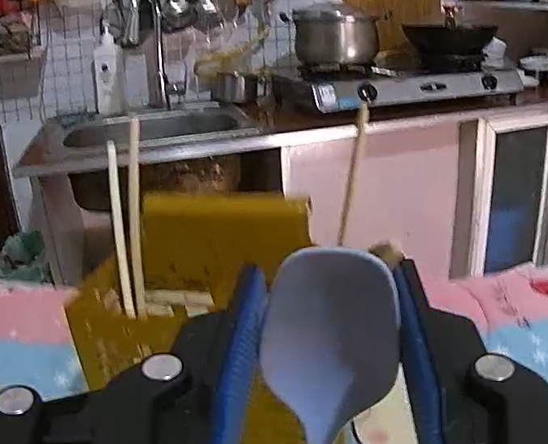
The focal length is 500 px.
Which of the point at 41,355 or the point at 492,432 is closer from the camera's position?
the point at 492,432

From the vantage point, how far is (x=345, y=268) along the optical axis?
0.108 m

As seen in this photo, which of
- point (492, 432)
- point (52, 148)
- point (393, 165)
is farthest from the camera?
point (393, 165)

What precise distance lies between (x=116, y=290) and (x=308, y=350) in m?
0.236

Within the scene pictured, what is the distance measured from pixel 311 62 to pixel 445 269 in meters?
0.774

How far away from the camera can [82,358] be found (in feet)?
0.877

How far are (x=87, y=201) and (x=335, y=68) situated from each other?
75.4 cm

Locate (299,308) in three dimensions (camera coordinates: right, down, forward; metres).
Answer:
(0.005, 0.019, 0.109)

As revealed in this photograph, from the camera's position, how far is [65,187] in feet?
4.228

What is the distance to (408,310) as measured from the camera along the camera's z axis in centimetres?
10.1

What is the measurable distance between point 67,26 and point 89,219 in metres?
0.637

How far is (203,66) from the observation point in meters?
1.515

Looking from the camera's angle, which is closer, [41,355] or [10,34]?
[41,355]

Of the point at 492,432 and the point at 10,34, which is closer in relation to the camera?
the point at 492,432

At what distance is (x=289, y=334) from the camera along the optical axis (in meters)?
0.108

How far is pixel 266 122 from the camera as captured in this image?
4.092 feet

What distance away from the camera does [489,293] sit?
0.440 metres

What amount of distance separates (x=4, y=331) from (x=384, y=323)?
0.435 meters

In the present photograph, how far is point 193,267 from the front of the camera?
12.49 inches

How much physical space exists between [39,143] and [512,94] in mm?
1400

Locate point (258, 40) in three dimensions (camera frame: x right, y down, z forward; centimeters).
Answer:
(-5.8, -58.6, 155.0)

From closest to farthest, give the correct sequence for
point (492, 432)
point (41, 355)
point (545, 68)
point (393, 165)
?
1. point (492, 432)
2. point (41, 355)
3. point (393, 165)
4. point (545, 68)

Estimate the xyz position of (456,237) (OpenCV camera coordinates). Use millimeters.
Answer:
(562, 58, 1488)
